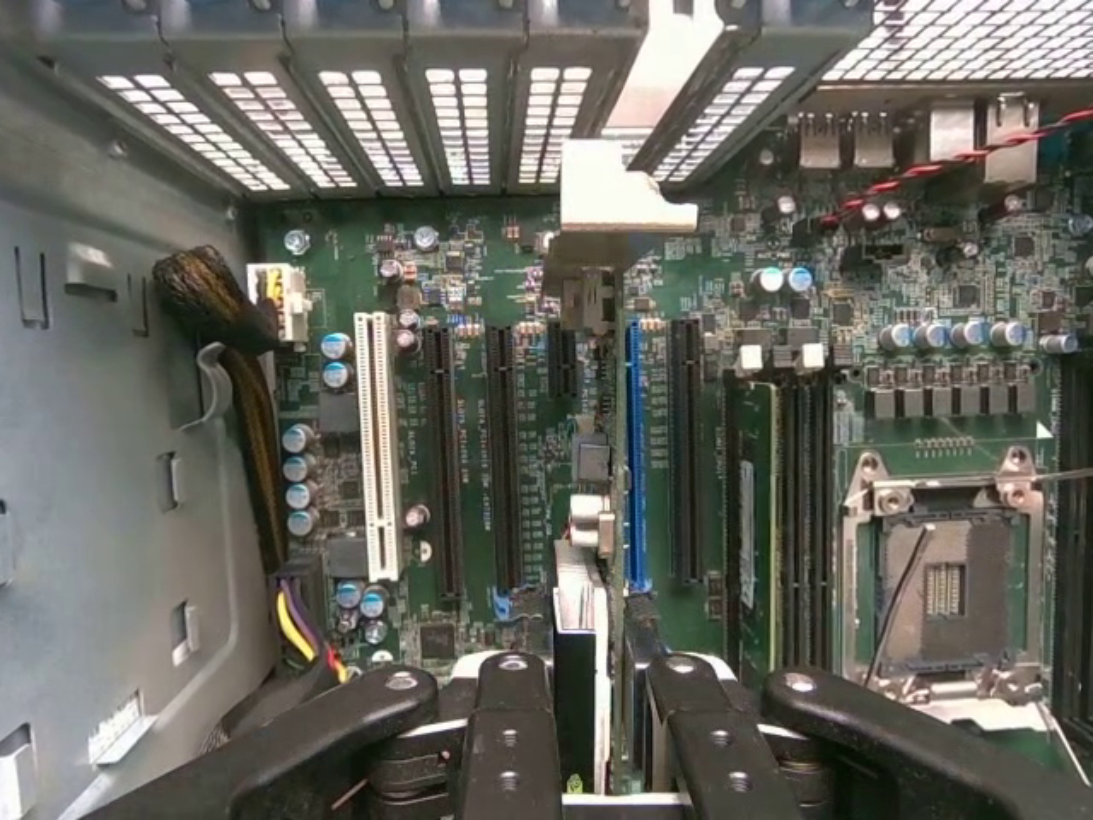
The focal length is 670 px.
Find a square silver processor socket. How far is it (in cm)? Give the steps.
Location: (941, 579)
Edges: (942, 474), (942, 689)
Size in the image = 689 - 474 = 215 px
Physical size ≈ 7.9 cm
Distance from the camera = focal length × physical size / size in the image = 670 × 7.9 / 215 = 24.6 cm
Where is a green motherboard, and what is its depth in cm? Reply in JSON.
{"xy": [496, 258], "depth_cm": 22.3}
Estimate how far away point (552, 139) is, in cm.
17.0
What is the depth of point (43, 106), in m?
0.123
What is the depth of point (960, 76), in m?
0.188
